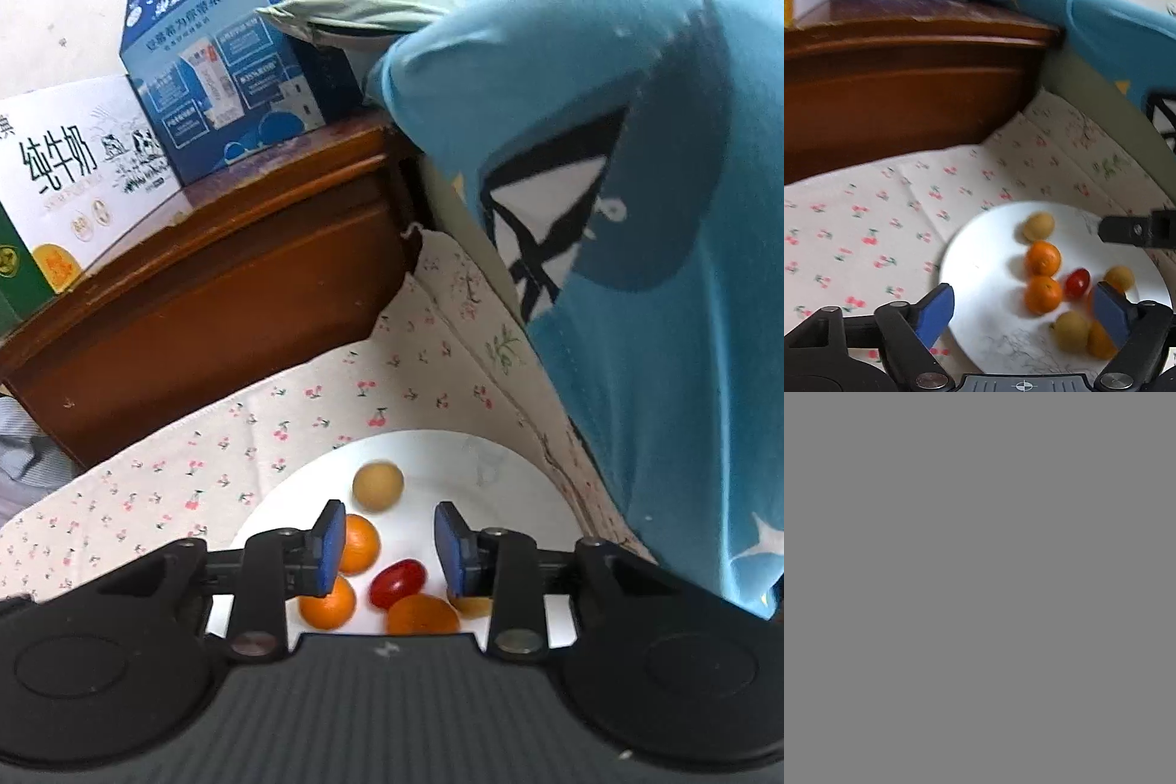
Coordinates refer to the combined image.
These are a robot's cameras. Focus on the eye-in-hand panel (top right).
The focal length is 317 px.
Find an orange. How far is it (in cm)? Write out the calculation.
Location: (1043, 294)
Opposite edges: (1034, 314), (1052, 278)
Size in pixels = √((1052 - 1034)² + (314 - 278)²) = 40 px
Real size ≈ 3.1 cm
Distance = focal length × real size / size in pixels = 317 × 3.1 / 40 = 24.6 cm
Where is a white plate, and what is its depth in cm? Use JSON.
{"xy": [961, 258], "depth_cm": 25.4}
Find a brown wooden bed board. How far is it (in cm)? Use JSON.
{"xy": [855, 89], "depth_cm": 26.9}
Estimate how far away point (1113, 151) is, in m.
0.31
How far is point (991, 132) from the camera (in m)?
0.40
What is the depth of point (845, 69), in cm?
24.8
